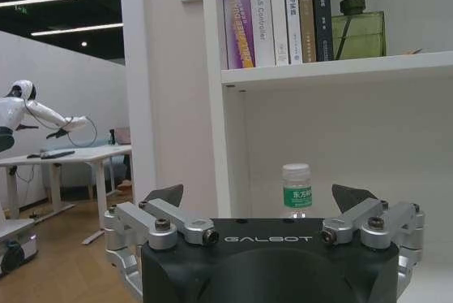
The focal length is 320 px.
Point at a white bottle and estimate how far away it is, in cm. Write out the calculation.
Location: (297, 173)
Edges: (283, 190), (311, 190)
Span in the image = 311 - 283 = 28 px
Physical span ~ 4.0 cm
Depth = focal length * physical span / span in the image = 320 * 4.0 / 28 = 45.7 cm
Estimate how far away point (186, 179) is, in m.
0.707
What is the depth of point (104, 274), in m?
2.099
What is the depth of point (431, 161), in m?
0.630
